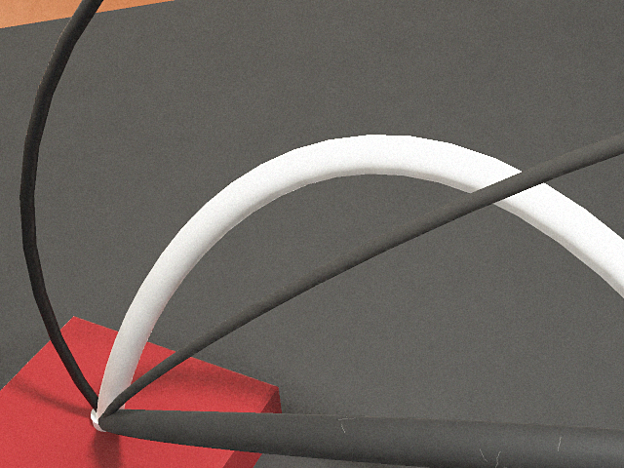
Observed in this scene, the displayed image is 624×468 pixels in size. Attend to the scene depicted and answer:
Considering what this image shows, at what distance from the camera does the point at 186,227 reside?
30.0 cm

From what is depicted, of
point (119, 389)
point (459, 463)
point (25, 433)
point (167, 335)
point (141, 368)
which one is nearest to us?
point (459, 463)

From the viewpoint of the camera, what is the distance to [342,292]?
0.500 m

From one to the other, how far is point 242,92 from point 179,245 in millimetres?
396

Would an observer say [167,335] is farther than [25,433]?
Yes

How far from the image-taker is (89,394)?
1.266ft

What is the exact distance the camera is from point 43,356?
43.7 centimetres

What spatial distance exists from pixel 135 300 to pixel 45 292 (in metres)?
0.038

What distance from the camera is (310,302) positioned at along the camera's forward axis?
1.627 ft

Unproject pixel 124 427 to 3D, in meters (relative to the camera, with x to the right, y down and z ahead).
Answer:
(-0.068, 0.070, 0.327)

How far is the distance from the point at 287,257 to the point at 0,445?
7.68 inches

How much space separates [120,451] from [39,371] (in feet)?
0.223

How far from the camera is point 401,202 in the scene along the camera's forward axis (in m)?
0.562

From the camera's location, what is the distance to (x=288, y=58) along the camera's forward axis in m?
0.719

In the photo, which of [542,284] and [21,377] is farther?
[542,284]

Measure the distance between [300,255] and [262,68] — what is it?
23.3 cm

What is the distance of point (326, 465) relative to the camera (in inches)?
16.17

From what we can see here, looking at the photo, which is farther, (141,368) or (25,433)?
(141,368)

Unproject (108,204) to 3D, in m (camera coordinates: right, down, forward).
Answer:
(-0.130, -0.019, 0.581)

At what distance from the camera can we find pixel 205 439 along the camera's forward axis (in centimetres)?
25.0

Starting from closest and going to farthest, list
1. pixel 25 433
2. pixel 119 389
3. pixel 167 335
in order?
1. pixel 119 389
2. pixel 25 433
3. pixel 167 335

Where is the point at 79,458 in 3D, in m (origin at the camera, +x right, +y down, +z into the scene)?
(-0.099, 0.096, 0.387)

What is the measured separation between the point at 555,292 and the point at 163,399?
0.714ft
